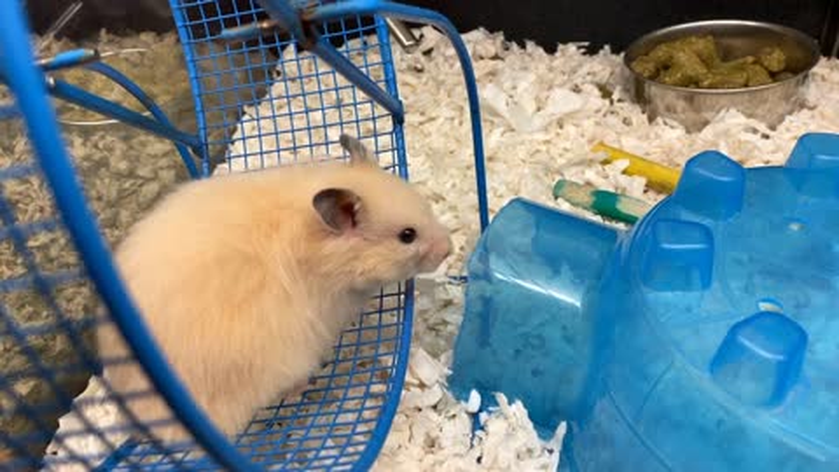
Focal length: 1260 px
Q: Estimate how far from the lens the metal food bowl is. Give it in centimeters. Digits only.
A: 65.1
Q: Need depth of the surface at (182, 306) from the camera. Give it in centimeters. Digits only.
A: 41.9
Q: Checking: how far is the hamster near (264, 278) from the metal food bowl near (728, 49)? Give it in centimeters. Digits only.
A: 32.4
